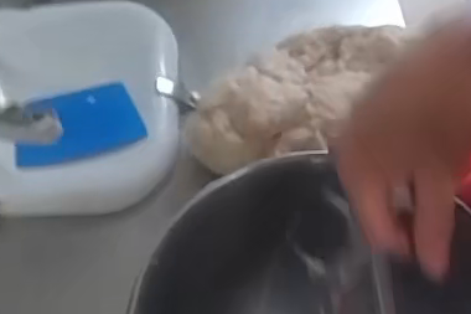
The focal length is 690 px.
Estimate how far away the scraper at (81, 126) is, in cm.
72.6
